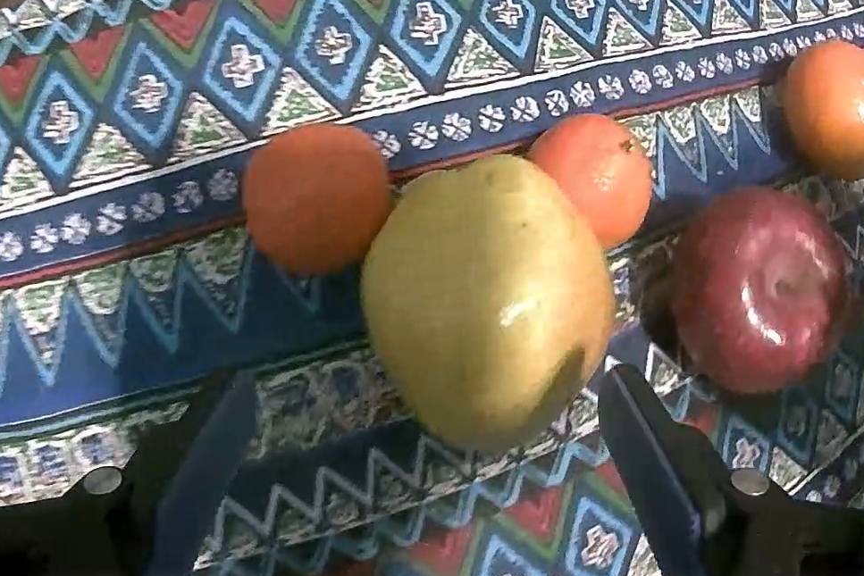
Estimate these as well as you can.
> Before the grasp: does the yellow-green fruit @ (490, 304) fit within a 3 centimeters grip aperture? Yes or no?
No.
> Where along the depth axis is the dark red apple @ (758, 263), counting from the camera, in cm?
Maybe 14.6 centimeters.
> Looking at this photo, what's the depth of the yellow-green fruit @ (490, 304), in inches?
5.0 inches, roughly.
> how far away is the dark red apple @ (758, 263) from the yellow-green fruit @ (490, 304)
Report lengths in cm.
About 9.0 centimeters, straight-line.
